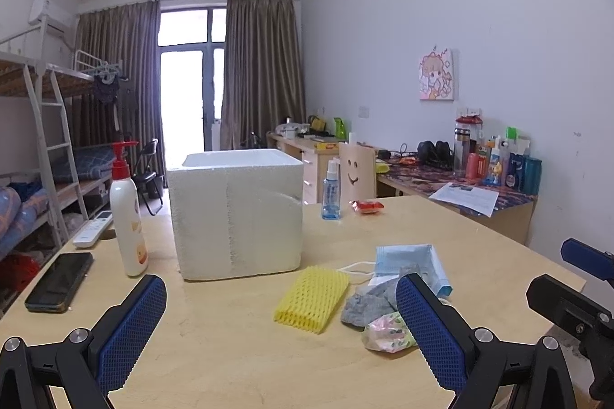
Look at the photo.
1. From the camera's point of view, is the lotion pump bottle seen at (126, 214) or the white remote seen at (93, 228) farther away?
the white remote
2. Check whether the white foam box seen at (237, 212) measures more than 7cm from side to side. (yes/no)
yes
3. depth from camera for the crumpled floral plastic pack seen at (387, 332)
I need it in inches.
9.3in
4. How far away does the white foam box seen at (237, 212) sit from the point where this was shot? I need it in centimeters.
35.7cm
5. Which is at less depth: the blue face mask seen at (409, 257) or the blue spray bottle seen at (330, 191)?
the blue face mask
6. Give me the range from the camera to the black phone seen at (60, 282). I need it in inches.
12.2in
